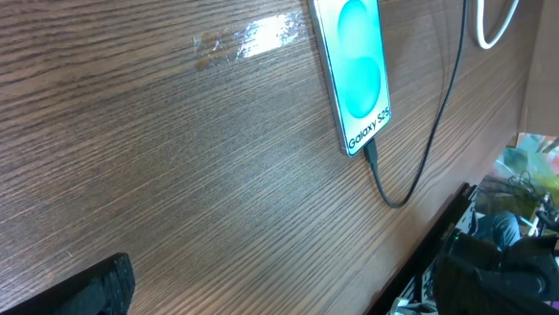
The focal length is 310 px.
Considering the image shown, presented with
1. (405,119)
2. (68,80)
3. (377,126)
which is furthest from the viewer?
(405,119)

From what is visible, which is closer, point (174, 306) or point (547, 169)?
point (174, 306)

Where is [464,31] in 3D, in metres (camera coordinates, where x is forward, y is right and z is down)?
(0.398, 0.242, -0.165)

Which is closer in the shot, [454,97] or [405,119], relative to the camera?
[405,119]

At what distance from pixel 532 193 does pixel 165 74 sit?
2.81 metres

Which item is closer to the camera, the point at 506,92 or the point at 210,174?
the point at 210,174

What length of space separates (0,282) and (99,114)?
0.08 m

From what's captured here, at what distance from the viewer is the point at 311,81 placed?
0.732 ft

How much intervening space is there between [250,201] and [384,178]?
18.3 cm

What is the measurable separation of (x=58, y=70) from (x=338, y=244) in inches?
10.17

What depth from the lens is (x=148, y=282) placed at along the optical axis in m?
0.17

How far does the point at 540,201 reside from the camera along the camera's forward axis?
2.06m

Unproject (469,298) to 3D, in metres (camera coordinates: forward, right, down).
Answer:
(0.077, 0.048, 0.036)

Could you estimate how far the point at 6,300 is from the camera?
0.426 ft

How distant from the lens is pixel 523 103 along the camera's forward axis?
755mm

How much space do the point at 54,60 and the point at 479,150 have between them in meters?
0.65

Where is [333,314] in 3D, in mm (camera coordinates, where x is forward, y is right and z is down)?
(327, 57, 167)

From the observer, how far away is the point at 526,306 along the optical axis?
0.199ft

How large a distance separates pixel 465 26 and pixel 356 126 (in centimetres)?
26.4

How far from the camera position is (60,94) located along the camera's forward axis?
127mm

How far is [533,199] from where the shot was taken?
215.1cm

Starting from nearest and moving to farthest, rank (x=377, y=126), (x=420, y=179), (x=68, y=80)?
(x=68, y=80)
(x=377, y=126)
(x=420, y=179)

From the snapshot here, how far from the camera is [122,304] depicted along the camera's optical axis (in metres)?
0.09
